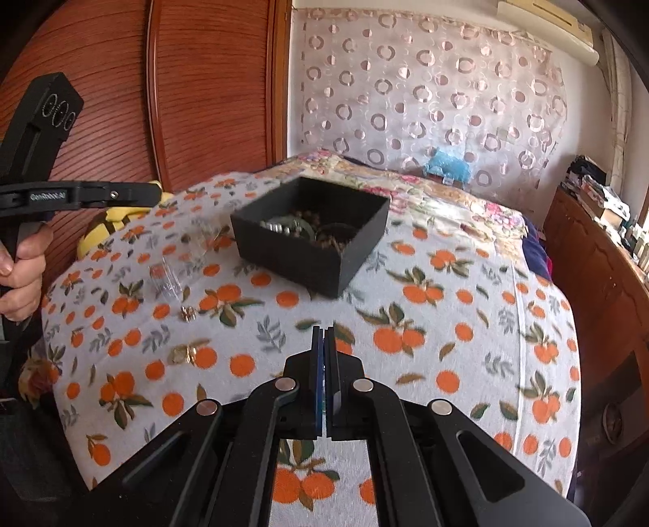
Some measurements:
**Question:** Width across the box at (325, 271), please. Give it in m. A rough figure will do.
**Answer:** Approx. 0.14 meters.

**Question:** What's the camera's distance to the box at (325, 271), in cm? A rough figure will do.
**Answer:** Approx. 21 centimeters.

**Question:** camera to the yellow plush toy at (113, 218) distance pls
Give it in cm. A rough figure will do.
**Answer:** Approx. 49 centimeters.

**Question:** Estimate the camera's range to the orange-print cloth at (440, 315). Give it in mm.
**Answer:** Approx. 219 millimeters.

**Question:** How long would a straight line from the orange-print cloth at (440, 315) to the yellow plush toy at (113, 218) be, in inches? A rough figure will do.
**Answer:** Approx. 30 inches.

